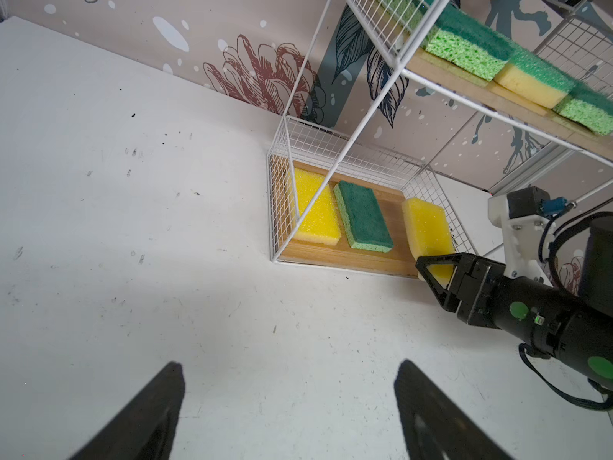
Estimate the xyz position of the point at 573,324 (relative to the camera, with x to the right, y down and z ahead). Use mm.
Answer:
(221, 73, 234)

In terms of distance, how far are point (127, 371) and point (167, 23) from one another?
51.6 cm

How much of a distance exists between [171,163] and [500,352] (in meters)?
0.562

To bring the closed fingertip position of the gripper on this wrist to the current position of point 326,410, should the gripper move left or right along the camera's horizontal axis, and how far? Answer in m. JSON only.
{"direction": "right", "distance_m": 0.027}

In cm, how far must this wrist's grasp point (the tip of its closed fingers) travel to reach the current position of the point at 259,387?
18.3

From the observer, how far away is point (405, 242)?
461 mm

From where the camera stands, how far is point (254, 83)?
0.526 m

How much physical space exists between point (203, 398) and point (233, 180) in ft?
0.858

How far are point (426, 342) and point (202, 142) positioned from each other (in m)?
0.430

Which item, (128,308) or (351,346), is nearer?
(128,308)

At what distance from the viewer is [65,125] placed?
1.007 ft

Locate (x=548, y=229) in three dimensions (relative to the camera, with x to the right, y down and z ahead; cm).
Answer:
(23.9, -0.1, 27.6)

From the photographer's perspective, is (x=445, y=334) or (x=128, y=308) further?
(x=445, y=334)

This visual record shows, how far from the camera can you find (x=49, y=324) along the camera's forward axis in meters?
0.201

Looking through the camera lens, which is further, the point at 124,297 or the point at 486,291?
the point at 486,291

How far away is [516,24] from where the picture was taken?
51.9 centimetres

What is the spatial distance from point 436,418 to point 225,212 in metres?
0.314

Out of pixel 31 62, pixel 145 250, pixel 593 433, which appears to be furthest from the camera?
pixel 593 433

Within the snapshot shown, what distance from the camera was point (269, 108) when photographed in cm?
56.6

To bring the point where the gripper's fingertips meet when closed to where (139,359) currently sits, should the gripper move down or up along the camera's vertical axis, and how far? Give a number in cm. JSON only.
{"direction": "down", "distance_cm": 5.7}

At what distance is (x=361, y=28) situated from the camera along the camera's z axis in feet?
1.603

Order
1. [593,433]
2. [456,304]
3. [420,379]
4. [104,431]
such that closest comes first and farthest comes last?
[104,431] → [420,379] → [456,304] → [593,433]

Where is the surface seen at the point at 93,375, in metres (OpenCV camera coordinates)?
(-0.172, 0.110, 0.198)

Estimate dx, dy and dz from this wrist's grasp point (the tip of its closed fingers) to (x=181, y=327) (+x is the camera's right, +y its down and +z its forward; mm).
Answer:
(-114, 39, 150)

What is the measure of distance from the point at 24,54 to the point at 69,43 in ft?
0.235

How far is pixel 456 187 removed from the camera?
723mm

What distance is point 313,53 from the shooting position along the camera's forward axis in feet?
1.668
